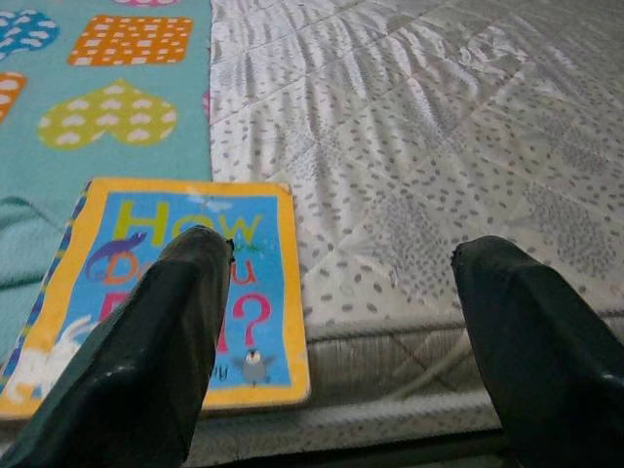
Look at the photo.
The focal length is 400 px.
camera depth of the point at x=46, y=337: 9.1 inches
camera range gap the point at x=219, y=151 over the point at x=120, y=241: 4.1 inches
distance from the point at x=219, y=151 to the point at x=46, y=337: 8.7 inches
Distance (the point at x=70, y=236, the point at x=391, y=388): 10.1 inches
camera depth of the point at x=122, y=23: 21.6 inches
Distance (the point at x=120, y=241, the point at x=122, y=23): 16.3 inches
